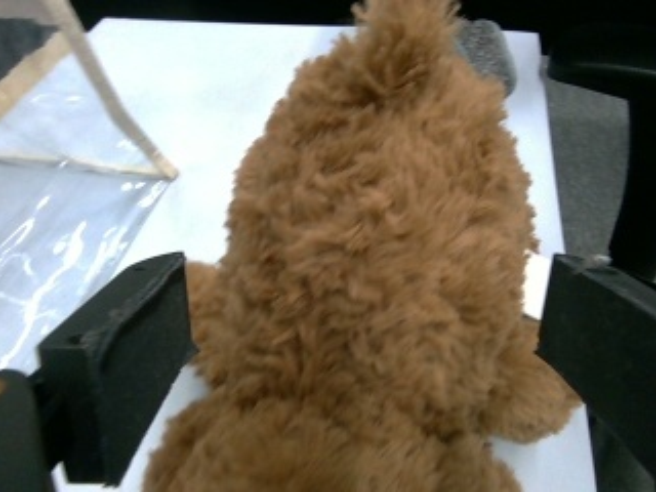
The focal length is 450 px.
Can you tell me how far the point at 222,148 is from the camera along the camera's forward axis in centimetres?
37.4

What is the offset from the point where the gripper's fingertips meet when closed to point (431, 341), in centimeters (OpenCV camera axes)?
(2.1, 2.2, 1.8)

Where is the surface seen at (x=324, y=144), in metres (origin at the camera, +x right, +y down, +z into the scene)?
(-0.001, -0.033, 0.142)

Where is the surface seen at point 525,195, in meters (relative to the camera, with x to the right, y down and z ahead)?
(0.075, -0.019, 0.169)

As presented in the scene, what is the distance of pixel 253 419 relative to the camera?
0.127 metres

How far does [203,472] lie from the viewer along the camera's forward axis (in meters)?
0.123

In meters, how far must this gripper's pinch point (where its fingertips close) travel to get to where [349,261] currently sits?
0.019

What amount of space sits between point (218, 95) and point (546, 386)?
14.64 inches

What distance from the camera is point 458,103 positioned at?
146 mm

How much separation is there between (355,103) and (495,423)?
123 millimetres

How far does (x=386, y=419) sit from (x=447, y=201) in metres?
0.067

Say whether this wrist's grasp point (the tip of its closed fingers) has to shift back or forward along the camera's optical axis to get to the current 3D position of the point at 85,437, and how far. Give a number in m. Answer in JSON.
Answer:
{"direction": "back", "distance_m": 0.048}

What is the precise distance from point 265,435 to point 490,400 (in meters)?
0.083

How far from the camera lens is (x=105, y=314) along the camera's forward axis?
71 mm

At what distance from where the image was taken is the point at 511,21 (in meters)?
0.503

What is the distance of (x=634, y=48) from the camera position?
0.368 m

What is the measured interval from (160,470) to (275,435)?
0.156 ft

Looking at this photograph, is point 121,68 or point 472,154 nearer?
point 472,154

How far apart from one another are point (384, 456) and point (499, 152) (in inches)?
4.03

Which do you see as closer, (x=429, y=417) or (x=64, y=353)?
(x=64, y=353)

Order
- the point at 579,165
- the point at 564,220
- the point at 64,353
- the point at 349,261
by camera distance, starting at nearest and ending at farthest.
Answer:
the point at 64,353 → the point at 349,261 → the point at 564,220 → the point at 579,165

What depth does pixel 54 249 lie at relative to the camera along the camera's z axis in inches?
12.63

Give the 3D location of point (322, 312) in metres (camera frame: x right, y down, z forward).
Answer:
(-0.001, 0.020, 0.131)

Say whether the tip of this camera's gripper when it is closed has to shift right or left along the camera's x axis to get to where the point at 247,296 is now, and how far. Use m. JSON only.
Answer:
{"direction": "left", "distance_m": 0.036}

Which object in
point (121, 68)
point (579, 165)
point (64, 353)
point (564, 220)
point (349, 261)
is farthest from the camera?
point (579, 165)

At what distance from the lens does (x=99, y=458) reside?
2.59 inches

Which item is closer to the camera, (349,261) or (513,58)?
(349,261)
